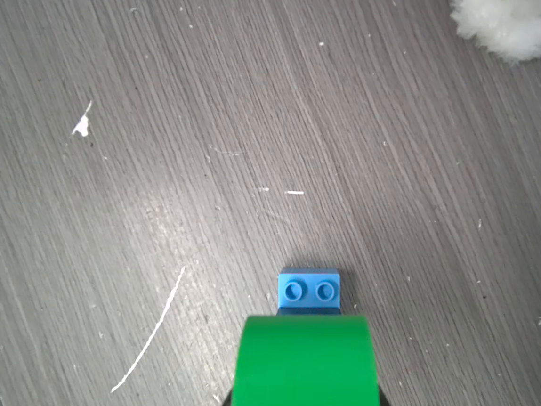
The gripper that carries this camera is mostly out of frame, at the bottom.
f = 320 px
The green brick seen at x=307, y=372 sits 3.1 cm from the gripper's fingertips.
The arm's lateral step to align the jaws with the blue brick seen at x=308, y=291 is 0.3 cm to the left.
